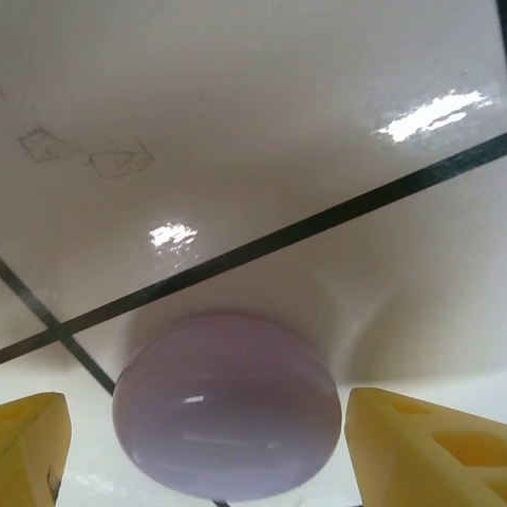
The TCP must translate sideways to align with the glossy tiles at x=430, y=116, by 0.036 m to the right.
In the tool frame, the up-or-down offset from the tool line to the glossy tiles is 0.063 m up.
